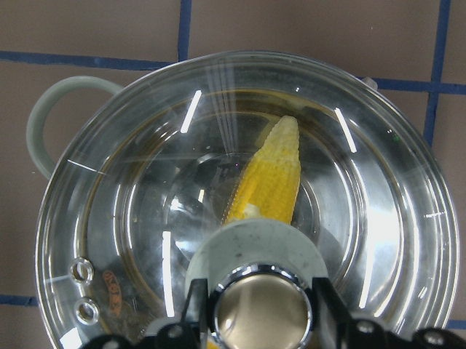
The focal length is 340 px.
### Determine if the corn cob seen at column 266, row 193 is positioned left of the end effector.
nope

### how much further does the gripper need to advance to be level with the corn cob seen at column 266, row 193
around 8.4 centimetres

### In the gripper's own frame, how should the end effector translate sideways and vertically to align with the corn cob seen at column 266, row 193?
1.0 centimetres right, 3.8 centimetres up

